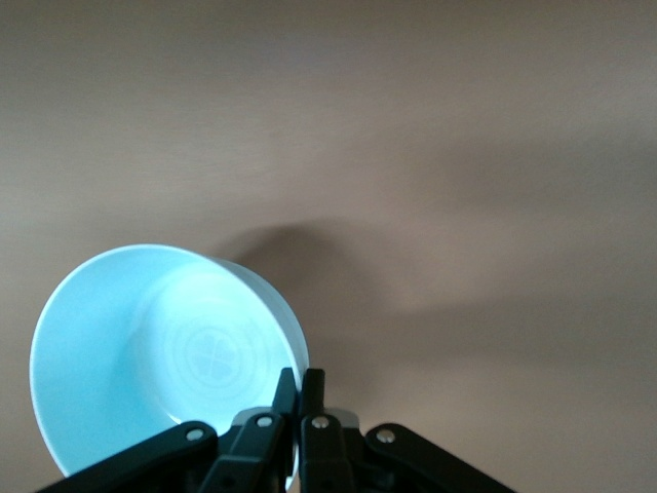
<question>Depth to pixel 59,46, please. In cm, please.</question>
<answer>21.6</answer>
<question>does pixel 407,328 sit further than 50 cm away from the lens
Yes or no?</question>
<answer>no</answer>
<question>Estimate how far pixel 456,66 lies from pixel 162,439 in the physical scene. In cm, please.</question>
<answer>18.6</answer>
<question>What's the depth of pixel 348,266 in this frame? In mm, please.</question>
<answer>209</answer>
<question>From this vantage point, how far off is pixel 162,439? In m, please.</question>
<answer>0.108</answer>
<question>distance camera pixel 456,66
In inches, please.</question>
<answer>7.1</answer>
